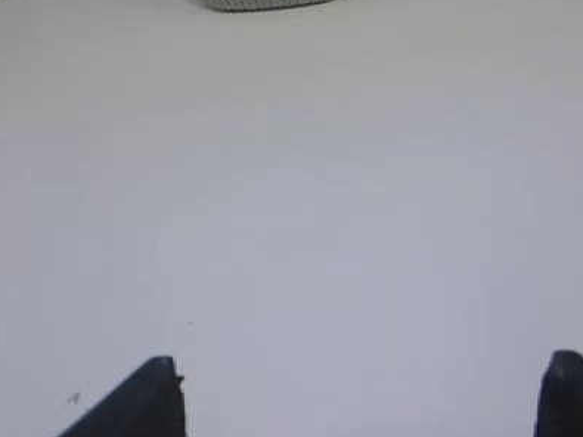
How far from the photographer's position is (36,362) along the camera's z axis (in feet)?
1.223

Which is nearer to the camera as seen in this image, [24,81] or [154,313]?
[154,313]

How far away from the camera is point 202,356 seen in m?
0.363

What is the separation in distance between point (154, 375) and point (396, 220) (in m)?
0.304

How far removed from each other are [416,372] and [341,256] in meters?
0.079

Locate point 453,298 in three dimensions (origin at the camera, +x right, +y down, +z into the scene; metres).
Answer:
(0.083, 0.042, 0.366)

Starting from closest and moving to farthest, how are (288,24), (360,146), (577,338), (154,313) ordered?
(577,338), (154,313), (360,146), (288,24)

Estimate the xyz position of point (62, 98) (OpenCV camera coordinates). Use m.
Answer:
(-0.148, -0.078, 0.494)

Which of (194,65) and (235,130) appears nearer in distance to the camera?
(235,130)

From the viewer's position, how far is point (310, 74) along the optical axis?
48.6 centimetres

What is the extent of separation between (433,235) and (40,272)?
213mm

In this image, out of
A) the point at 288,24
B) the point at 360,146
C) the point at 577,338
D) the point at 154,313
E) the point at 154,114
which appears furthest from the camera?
the point at 288,24

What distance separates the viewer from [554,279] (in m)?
0.367

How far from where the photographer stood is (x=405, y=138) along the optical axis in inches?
17.33

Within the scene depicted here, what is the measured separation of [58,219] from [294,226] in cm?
13.5

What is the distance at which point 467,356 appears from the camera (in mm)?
346

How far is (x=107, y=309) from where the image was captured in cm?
38.7

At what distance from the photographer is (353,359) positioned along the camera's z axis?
1.156ft

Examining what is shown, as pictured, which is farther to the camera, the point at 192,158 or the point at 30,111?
the point at 30,111

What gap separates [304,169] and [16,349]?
0.181m

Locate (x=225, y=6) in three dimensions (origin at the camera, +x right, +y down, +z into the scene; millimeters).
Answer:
(-47, -154, 536)

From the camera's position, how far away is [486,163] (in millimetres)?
421
